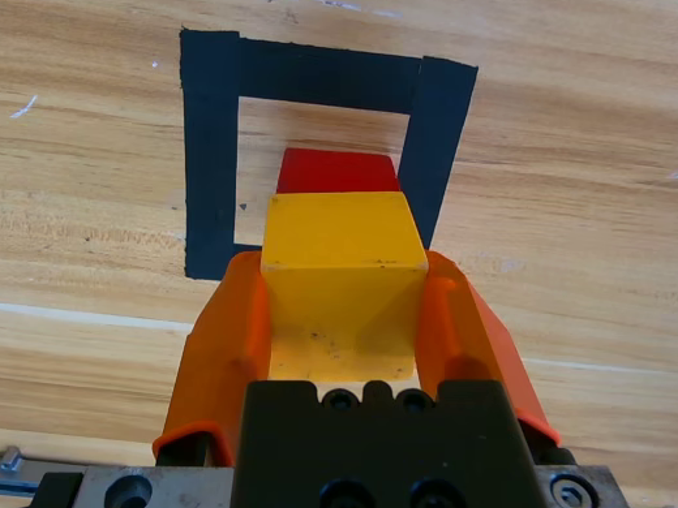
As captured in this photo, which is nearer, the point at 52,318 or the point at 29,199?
the point at 29,199

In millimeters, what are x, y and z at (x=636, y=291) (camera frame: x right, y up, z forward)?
(131, -16, 229)

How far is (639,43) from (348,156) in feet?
0.344

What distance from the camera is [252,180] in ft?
0.650

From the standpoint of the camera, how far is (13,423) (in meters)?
0.275

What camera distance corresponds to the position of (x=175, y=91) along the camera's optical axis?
0.588 ft

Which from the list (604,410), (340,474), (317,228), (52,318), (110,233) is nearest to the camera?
(340,474)

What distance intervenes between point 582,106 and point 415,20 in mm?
68

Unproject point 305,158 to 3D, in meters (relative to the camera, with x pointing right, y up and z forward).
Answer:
(-0.012, 0.035, 0.184)

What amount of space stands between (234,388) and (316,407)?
2.4 centimetres

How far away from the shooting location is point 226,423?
9.1 cm

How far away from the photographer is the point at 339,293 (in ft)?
0.428

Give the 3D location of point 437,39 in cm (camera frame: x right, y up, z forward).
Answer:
(3.3, 7.2, 17.1)

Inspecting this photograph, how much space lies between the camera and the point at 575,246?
0.709ft

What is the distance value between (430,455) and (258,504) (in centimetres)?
2.4

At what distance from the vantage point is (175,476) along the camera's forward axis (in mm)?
78

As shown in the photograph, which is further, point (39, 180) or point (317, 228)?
point (39, 180)

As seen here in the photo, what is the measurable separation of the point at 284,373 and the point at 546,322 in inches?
5.64

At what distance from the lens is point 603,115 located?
18.6 cm

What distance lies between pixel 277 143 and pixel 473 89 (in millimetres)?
73

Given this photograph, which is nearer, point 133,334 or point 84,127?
point 84,127

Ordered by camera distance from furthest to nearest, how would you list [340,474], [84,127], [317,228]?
[84,127]
[317,228]
[340,474]

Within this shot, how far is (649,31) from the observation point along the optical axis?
6.72 inches
